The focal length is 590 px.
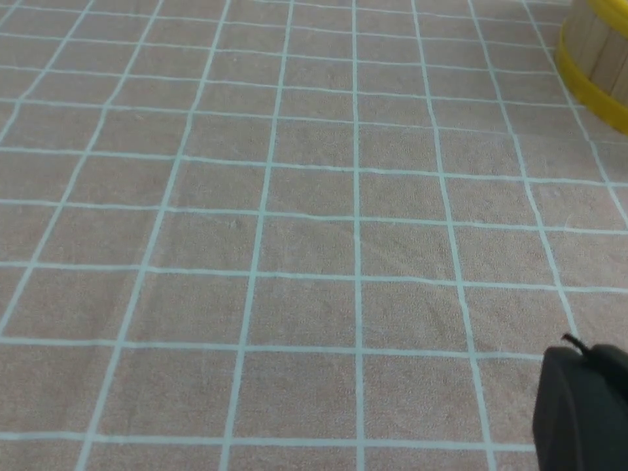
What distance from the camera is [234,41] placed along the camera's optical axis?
16.53 inches

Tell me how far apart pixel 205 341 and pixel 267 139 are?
0.460 feet

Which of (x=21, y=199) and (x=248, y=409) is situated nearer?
(x=248, y=409)

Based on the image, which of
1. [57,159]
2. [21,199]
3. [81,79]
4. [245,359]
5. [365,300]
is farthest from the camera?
[81,79]

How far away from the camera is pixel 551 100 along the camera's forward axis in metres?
0.387

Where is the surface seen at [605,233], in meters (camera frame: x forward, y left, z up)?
(0.299, -0.151, 0.001)

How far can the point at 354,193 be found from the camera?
1.030 feet

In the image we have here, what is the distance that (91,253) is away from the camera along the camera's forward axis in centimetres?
27.7

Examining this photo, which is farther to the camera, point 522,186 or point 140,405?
point 522,186

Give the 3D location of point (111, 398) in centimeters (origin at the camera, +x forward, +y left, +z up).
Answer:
(22.7, 7.6, -6.1)

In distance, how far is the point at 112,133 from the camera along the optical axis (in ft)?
1.117

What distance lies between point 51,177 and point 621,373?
289 millimetres

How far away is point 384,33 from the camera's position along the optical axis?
0.441 m

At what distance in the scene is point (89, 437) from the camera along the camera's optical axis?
216mm

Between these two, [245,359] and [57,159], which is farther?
[57,159]

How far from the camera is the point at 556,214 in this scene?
30.9cm

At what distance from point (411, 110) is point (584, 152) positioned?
0.353 ft

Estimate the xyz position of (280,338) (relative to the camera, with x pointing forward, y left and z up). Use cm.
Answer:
(24.8, 1.4, -4.3)

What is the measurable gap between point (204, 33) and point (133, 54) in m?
0.054

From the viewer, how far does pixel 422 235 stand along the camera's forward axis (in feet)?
0.961

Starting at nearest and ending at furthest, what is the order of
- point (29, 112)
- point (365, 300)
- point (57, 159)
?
point (365, 300) < point (57, 159) < point (29, 112)

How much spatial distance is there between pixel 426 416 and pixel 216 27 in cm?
32.4

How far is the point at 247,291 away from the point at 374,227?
73 millimetres
